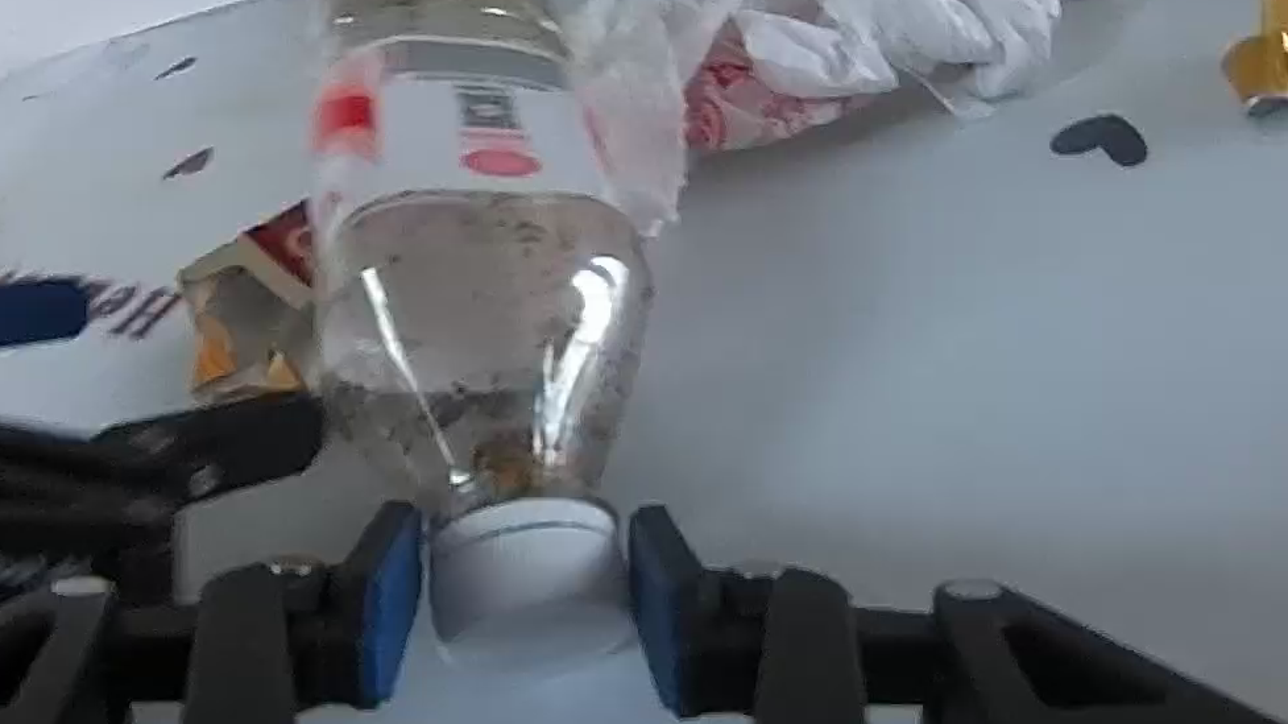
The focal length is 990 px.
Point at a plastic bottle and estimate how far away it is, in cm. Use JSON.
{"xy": [485, 281], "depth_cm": 14.0}
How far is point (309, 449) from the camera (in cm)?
20.2
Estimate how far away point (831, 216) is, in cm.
24.3
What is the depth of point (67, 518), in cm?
14.8
